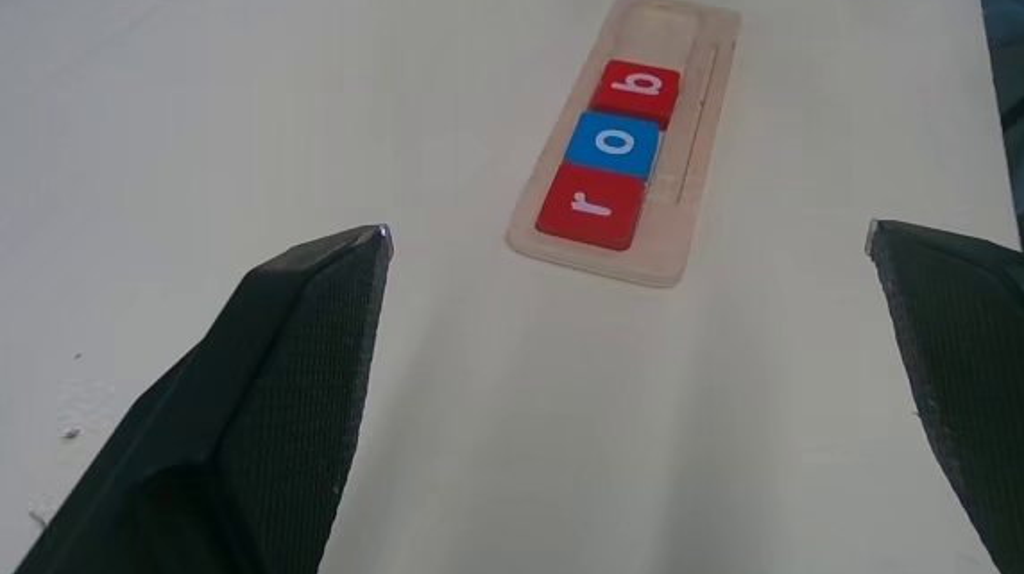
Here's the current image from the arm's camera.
The width across the blue block at (618, 143) works out to 2.8 centimetres.
A gripper closing on the red block at (591, 206) needs an opening of about 2.8 centimetres.
The scene depth at the red block at (591, 206) is 21.2 centimetres.
The blue block at (618, 143) lies at roughly 23.2 centimetres from the camera.
